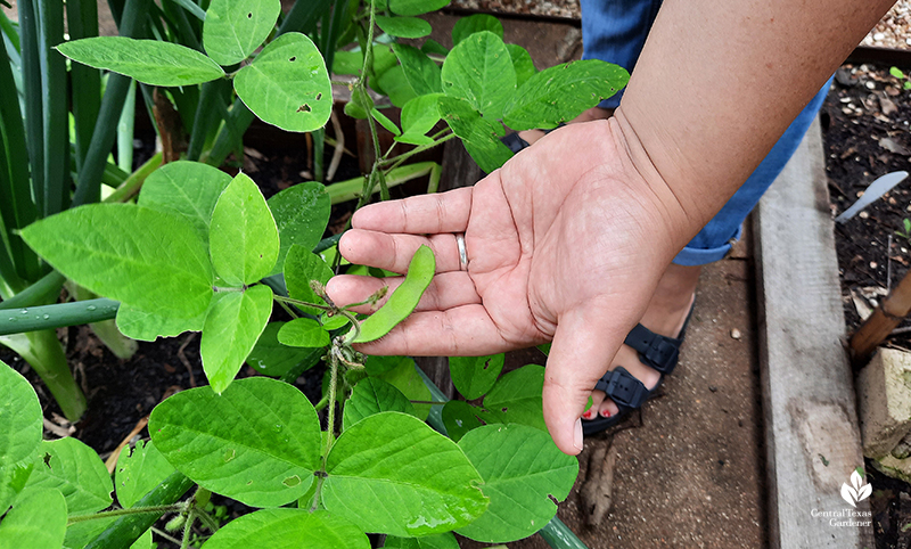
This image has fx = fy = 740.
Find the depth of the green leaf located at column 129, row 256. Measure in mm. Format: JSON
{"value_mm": 314}
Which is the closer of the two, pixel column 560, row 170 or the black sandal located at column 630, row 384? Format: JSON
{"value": "pixel column 560, row 170"}
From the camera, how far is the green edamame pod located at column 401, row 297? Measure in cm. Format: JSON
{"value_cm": 38.7}
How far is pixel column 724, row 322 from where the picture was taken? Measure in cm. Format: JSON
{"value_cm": 96.6}
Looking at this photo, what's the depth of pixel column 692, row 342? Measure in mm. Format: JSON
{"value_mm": 951}
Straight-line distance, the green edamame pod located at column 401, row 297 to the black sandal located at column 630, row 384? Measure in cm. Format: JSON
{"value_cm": 54.3}
